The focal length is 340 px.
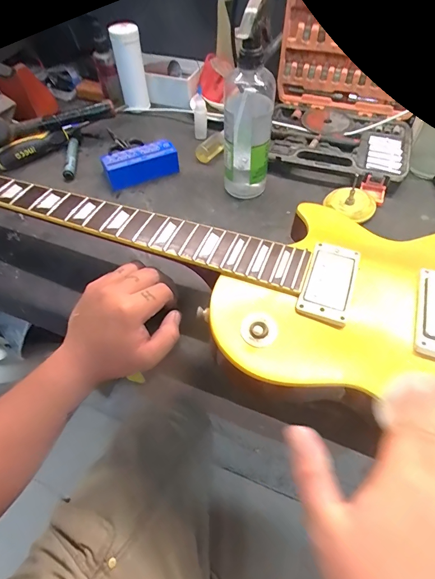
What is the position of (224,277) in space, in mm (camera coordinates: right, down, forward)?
(7, -12, 342)

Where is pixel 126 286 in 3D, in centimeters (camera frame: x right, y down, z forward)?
(-9.3, -0.3, 35.4)

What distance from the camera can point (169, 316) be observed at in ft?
1.223

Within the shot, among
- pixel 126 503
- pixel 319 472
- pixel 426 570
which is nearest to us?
pixel 426 570

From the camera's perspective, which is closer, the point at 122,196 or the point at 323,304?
the point at 323,304

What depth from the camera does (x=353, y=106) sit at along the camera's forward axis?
63.1cm

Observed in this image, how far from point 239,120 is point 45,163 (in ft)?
1.212

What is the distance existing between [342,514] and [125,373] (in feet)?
0.765

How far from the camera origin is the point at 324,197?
0.518m

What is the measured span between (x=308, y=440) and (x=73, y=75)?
0.796 m

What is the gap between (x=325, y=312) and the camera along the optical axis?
313 mm

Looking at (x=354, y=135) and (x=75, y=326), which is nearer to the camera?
(x=75, y=326)

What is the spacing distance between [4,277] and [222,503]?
2.740 ft

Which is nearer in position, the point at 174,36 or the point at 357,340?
the point at 357,340

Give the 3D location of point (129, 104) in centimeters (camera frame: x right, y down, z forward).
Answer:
(-16.9, -35.6, 66.3)

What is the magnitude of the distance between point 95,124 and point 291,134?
35.7 cm

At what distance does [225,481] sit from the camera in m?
0.952

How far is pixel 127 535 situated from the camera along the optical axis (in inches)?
16.27

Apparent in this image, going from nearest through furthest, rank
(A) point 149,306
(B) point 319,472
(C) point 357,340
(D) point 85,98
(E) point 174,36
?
(B) point 319,472
(C) point 357,340
(A) point 149,306
(E) point 174,36
(D) point 85,98

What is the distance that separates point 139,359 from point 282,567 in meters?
0.841

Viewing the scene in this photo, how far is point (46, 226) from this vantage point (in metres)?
0.496

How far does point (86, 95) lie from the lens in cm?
75.2

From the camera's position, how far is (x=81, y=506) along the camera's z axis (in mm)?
438
